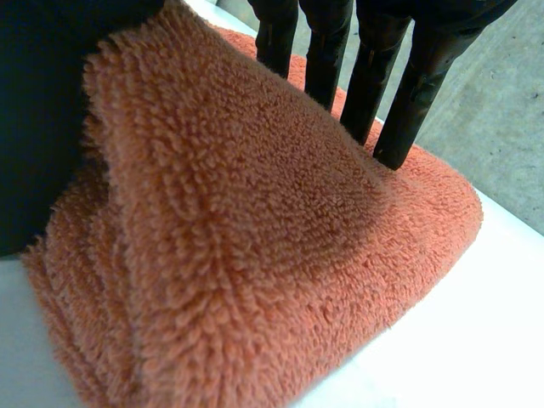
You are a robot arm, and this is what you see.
Is the surface at (447, 80) more than 100 cm from where the picture was taken? (Y/N)
N.
Do you think the surface at (21, 317) or the surface at (531, 173) is closer to the camera? Answer in a sentence.
Comparing the surface at (21, 317) with the surface at (531, 173), the nearer to the camera is the surface at (21, 317).
I want to know how far the surface at (524, 159) is from the surface at (539, 202). Give it in centimetres. Answer in a sentence.
Between the surface at (524, 159) and the surface at (539, 202), the distance is 6.9 cm.
Who's closer to the camera, the surface at (246, 20) or the surface at (506, 31)? Answer in a sentence.
Comparing how far the surface at (246, 20) and the surface at (506, 31) are from the camera, the nearer is the surface at (506, 31).
